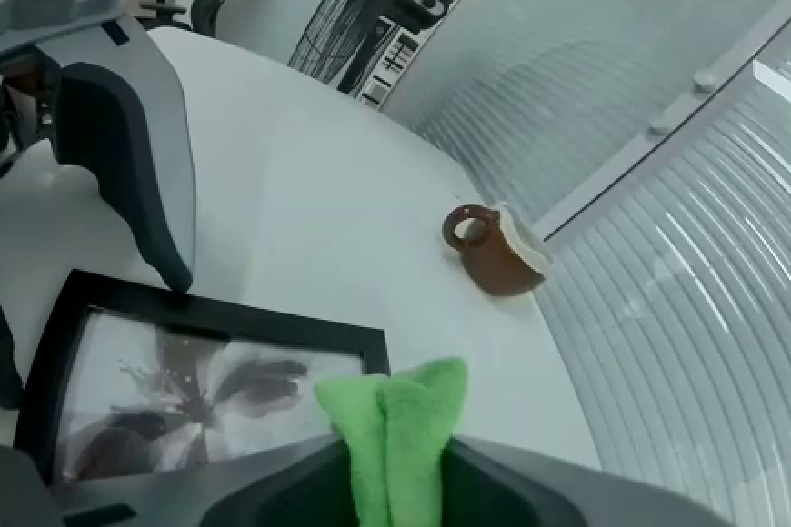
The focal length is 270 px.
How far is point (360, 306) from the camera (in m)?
0.173
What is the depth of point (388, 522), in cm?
8.2
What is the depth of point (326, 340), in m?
0.130
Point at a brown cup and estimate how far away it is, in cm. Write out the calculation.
Position in the image: (506, 268)
Opposite edges: (465, 269), (523, 228)
Apparent size = sqrt((523 - 465)**2 + (269 - 228)**2) = 71 px
Physical size ~ 6.9 cm
Depth = focal length * physical size / apparent size = 270 * 6.9 / 71 = 26.2 cm
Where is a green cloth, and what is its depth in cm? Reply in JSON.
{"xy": [397, 424], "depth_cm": 9.7}
